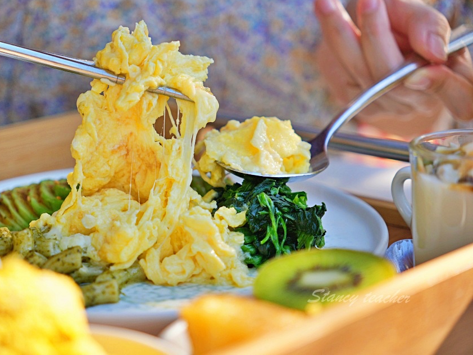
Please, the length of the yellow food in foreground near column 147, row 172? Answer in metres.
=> 0.162
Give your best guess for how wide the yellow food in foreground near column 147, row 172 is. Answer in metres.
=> 0.106
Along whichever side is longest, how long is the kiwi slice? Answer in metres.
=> 0.064
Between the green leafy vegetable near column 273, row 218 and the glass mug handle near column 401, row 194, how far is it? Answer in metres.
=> 0.080
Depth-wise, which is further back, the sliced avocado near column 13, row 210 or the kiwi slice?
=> sliced avocado
